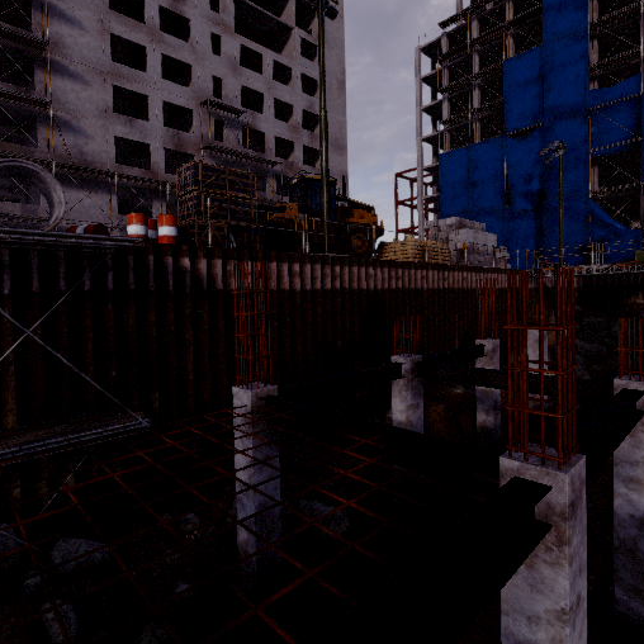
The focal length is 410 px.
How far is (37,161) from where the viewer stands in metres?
27.3

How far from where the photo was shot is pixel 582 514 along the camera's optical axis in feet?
13.3

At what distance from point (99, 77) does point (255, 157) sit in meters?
14.0

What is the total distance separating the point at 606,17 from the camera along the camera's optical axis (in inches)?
1482

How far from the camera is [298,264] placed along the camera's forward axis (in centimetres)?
1382

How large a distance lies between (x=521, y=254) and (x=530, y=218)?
3812mm

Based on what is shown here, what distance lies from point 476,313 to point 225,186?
16269 millimetres

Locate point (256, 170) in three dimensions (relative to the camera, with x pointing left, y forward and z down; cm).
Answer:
(698, 4270, -1625)

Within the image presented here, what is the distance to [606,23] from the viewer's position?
38.6 metres

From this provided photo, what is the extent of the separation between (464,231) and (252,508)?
68.5 ft

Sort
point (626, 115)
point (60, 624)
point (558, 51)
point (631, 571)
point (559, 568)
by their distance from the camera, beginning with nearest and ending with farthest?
point (60, 624)
point (559, 568)
point (631, 571)
point (626, 115)
point (558, 51)

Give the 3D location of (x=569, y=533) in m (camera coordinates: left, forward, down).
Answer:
(-2.25, 3.78, 1.91)

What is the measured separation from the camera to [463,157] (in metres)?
48.3

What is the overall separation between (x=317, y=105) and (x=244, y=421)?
47.4 m

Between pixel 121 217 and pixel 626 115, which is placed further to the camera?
pixel 626 115

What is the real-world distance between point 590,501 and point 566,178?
3846 centimetres

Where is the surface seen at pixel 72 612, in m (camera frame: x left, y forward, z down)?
(4.02, 6.63, 4.68)

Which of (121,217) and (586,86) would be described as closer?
(121,217)

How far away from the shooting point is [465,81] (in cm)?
4842

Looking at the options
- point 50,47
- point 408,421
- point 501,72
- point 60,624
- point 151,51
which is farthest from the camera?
point 501,72

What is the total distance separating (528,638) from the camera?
4.06 metres

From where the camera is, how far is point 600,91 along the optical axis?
38.2 m

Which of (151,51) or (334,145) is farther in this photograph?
(334,145)
